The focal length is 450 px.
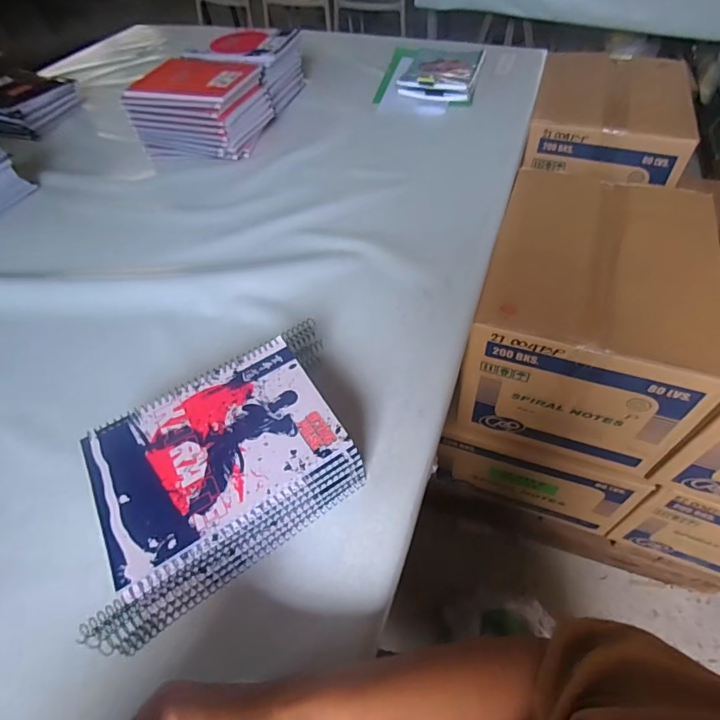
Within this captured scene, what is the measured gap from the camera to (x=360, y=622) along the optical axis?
37.2 cm

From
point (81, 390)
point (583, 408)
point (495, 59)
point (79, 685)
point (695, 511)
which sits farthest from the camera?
point (495, 59)

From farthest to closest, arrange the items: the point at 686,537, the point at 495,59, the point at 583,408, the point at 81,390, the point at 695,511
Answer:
the point at 495,59 > the point at 686,537 > the point at 695,511 > the point at 583,408 > the point at 81,390

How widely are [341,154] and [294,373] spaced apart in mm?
545

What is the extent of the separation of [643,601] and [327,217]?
1.109 m

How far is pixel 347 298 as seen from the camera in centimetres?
59.3

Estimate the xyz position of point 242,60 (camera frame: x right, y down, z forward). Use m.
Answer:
(-0.220, -0.569, 0.845)

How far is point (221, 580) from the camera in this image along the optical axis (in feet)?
1.289

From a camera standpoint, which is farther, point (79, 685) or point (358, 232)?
point (358, 232)

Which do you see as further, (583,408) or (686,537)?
(686,537)

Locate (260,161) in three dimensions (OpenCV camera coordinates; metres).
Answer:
(-0.180, -0.369, 0.828)

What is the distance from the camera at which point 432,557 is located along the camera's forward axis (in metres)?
1.109

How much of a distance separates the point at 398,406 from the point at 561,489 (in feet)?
1.846

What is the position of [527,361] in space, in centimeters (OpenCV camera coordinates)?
(24.0, 0.2, 61.4)

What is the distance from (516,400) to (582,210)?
1.107 feet

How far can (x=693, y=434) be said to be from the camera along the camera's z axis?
0.597m

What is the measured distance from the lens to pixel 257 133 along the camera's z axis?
87.5cm

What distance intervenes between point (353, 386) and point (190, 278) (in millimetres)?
293

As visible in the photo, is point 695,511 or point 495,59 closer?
point 695,511

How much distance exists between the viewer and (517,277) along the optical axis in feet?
2.117

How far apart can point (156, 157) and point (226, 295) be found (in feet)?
1.450

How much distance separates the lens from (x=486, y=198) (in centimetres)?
64.3

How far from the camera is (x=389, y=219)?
25.98 inches
